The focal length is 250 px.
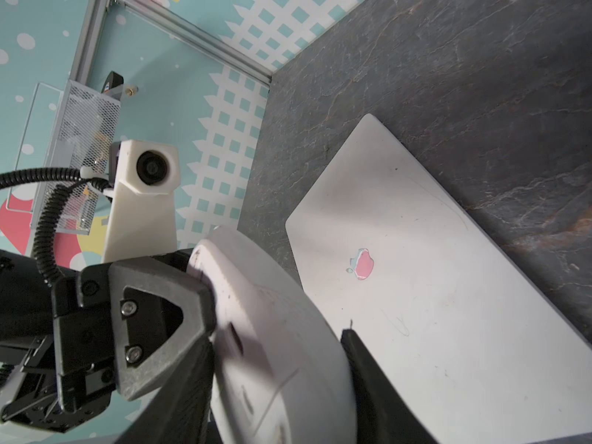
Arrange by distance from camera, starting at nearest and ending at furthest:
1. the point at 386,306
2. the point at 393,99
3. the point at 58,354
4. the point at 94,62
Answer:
the point at 58,354 < the point at 386,306 < the point at 393,99 < the point at 94,62

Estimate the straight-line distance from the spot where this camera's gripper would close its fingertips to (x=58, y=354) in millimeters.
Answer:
118

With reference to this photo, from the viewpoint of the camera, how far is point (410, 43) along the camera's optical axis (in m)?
0.317

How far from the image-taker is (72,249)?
0.518 m

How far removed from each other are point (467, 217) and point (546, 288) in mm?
63

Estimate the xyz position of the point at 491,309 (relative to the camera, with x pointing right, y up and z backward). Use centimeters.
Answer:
(14.2, -6.0, -20.0)

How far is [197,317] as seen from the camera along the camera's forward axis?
3.96 inches

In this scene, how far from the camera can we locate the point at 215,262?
0.326 ft

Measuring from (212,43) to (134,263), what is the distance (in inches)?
27.22

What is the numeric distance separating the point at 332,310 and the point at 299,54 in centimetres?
52.2

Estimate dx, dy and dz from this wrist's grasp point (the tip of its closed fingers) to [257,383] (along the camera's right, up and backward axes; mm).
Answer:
(-3, 2, 20)

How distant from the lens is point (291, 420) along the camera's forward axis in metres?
0.068

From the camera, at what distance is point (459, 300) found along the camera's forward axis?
0.704ft

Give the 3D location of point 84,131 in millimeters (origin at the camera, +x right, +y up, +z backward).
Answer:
(-387, 153, -411)

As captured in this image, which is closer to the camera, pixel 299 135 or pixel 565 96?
pixel 565 96

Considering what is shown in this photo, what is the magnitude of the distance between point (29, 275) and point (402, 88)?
400 millimetres

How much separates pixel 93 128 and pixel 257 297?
52.7 centimetres

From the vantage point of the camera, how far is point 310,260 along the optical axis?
37.1 centimetres

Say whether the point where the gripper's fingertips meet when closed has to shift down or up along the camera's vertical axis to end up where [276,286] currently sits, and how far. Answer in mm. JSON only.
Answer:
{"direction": "up", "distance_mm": 26}

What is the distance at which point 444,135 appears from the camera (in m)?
0.262

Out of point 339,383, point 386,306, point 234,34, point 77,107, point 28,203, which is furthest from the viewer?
point 234,34

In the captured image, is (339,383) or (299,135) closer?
(339,383)

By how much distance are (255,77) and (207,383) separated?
2.518 ft

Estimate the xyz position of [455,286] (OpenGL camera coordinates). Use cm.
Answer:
(12.8, -4.9, -21.7)

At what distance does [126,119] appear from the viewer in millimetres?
554

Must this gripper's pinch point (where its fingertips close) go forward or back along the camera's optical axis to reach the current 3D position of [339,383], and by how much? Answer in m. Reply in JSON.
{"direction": "back", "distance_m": 0.022}

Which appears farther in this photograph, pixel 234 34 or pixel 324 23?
pixel 234 34
